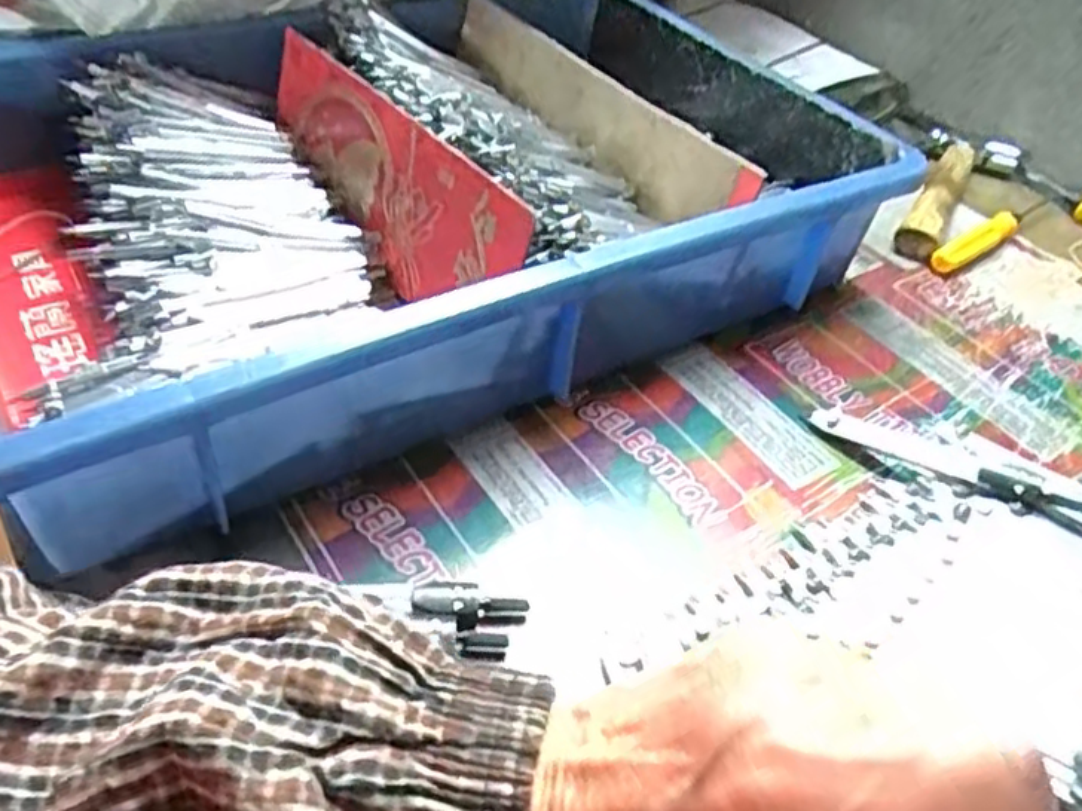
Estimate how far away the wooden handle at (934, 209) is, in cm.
54.7
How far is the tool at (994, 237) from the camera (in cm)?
52.6
